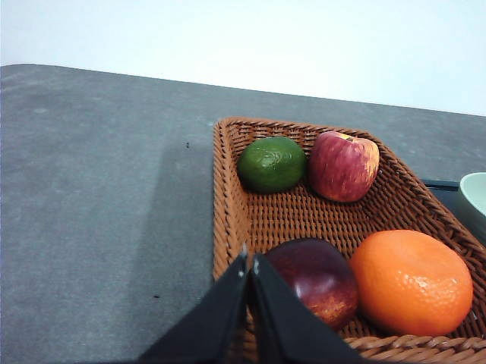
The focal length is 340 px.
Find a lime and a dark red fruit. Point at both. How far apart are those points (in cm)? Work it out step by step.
Lime: pixel (272, 164), depth ~ 33.8 cm
Dark red fruit: pixel (315, 279), depth ~ 19.7 cm
Difference in the image plane ~ 7.5 cm
Depth difference = 33.8 - 19.7 = 14.1 cm
Straight-line distance = sqrt(difference in the image plane**2 + depth difference**2) = sqrt(7.5**2 + 14.1**2) = 16.0 cm
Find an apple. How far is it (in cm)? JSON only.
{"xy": [343, 165], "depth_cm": 33.7}
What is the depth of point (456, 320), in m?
0.208
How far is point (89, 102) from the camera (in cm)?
54.3
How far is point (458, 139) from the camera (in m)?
0.644
